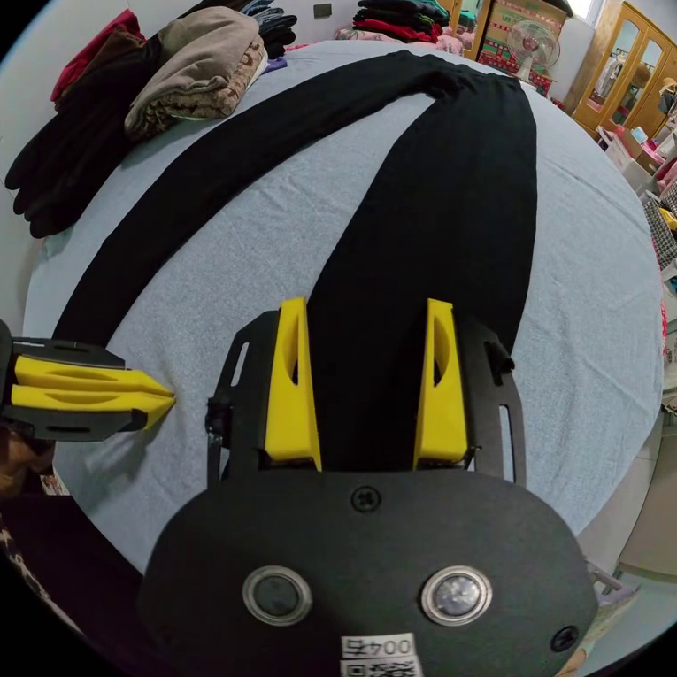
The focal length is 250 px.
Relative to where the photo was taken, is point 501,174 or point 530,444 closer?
point 530,444

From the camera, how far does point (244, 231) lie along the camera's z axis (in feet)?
0.533

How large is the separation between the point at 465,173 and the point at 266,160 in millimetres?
167

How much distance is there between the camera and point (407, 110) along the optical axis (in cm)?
17.6

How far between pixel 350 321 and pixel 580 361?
0.141 meters

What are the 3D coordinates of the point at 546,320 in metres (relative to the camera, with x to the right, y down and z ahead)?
(0.121, -0.007, 0.111)

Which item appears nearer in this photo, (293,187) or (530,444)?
(530,444)

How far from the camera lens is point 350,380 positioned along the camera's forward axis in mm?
126

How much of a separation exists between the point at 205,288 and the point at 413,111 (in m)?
0.256

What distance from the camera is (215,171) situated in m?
0.179

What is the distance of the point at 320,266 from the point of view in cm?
14.4

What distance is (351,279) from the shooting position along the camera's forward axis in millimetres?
138

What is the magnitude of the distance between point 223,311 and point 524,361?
18.0 cm

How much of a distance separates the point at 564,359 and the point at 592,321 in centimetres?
3.7

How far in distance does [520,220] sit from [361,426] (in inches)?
6.75

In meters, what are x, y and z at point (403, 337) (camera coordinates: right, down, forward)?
(0.034, 0.000, 0.125)

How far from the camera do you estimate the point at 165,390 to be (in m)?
0.136

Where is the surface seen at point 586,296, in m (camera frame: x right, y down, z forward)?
(0.160, -0.023, 0.106)

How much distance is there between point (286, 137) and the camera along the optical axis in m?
0.177

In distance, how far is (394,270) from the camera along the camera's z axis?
0.135 m
